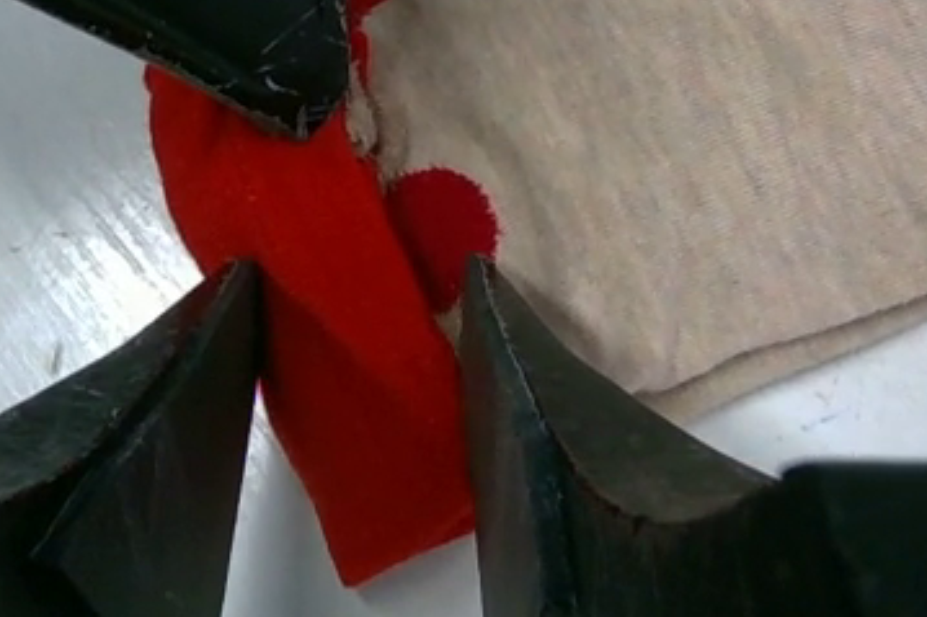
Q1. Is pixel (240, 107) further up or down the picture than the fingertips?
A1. Up.

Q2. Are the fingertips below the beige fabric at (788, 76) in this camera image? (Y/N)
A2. Y.

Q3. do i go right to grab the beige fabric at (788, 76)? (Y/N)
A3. Y

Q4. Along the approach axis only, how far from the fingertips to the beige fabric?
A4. 3 cm forward.

